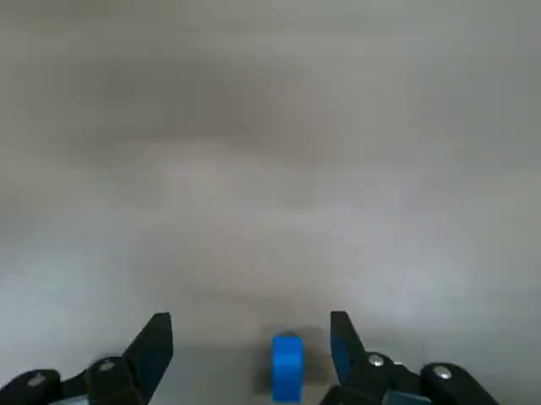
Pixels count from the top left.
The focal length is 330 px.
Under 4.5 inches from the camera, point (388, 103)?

No

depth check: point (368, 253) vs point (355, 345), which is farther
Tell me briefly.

Point (368, 253) is farther.

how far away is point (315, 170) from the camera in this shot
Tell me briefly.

About 8.2 inches.

